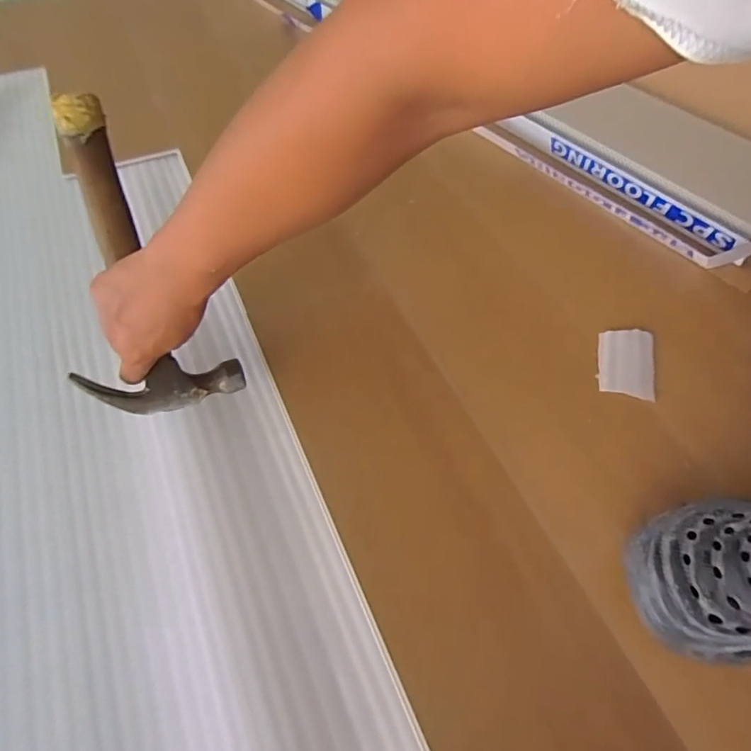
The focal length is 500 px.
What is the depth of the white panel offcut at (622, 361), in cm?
57.8
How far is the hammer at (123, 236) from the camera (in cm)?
45.0
